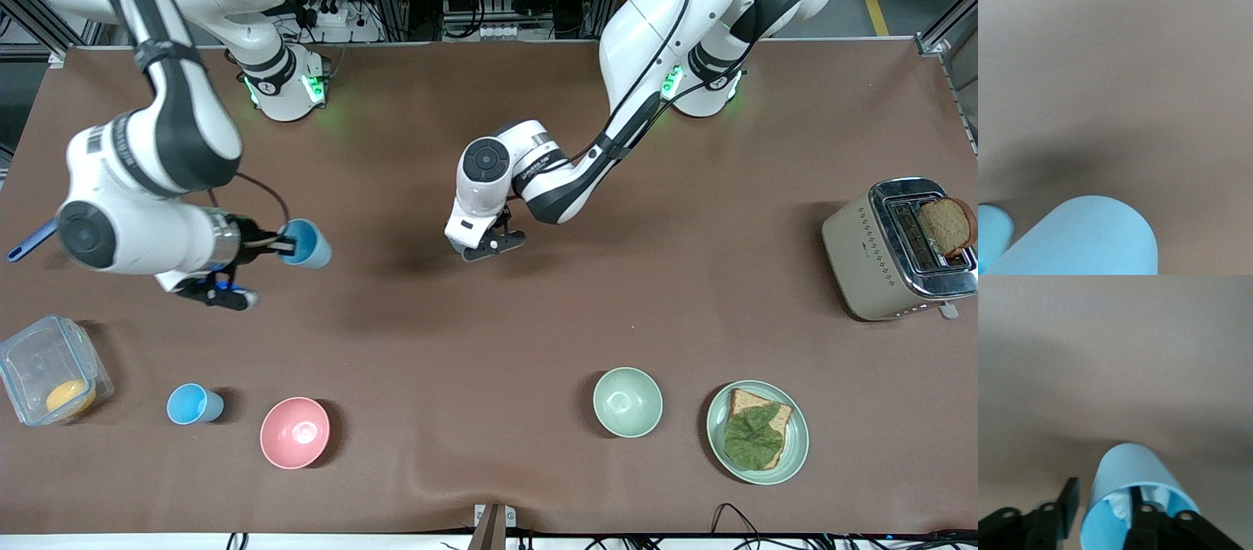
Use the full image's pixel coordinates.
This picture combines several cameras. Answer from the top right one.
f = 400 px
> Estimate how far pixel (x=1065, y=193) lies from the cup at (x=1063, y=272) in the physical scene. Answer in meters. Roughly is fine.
0.34
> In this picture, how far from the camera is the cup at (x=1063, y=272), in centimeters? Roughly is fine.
13
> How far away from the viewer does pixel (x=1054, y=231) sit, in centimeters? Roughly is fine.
16
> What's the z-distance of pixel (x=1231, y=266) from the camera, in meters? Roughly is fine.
0.47
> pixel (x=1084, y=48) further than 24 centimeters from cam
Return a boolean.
True
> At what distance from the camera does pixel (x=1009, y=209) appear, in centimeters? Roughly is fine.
49
